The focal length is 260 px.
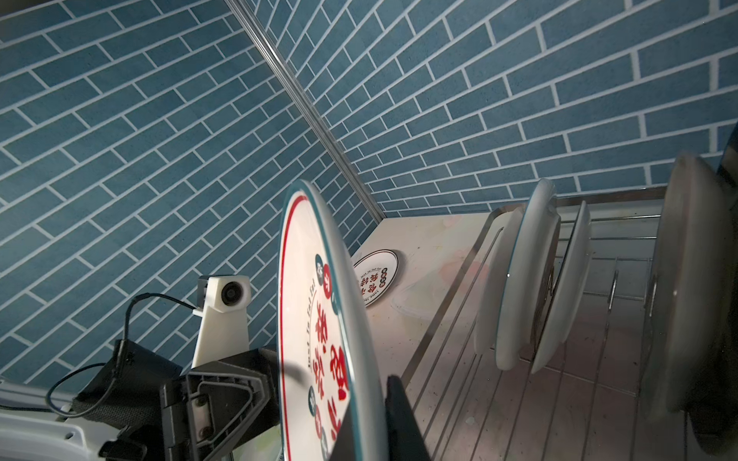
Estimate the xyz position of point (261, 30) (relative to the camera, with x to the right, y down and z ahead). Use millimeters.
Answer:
(-320, -558, 730)

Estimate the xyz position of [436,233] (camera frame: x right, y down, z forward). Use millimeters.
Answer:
(164, -19, 690)

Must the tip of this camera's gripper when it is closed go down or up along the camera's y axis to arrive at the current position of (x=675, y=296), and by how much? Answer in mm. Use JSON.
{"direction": "up", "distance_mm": 21}

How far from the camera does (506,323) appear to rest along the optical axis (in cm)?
23.0

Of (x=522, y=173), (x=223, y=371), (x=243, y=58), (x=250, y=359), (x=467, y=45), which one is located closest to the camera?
(x=223, y=371)

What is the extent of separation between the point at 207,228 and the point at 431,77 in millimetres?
645

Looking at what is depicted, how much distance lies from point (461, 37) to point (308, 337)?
507mm

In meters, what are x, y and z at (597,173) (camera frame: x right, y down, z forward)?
(0.389, -0.112, 0.453)

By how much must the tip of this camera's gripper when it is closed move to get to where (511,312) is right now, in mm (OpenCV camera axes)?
(119, 7, 132)

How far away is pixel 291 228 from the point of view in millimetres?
178

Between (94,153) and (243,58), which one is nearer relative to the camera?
(94,153)

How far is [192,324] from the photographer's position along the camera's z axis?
0.672 meters

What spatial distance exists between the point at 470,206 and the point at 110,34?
35.72 inches

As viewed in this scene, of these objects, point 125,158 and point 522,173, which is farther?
point 125,158

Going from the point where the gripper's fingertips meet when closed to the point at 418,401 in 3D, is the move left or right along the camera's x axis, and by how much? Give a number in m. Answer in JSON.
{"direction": "right", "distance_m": 0.064}

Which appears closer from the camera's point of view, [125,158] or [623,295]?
[623,295]

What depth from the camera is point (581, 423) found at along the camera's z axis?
0.273m

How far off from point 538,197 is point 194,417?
33.5 centimetres

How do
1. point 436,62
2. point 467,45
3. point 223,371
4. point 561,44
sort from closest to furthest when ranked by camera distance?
point 223,371 < point 561,44 < point 467,45 < point 436,62

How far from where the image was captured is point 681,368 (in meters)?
0.152

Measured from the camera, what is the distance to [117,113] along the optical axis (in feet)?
1.893

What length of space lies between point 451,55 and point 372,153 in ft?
1.195

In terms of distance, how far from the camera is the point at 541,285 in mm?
241

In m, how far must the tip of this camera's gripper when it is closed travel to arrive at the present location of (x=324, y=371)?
0.065

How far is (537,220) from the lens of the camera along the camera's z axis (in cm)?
22.7

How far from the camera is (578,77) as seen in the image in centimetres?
38.4

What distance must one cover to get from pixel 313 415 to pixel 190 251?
2.160ft
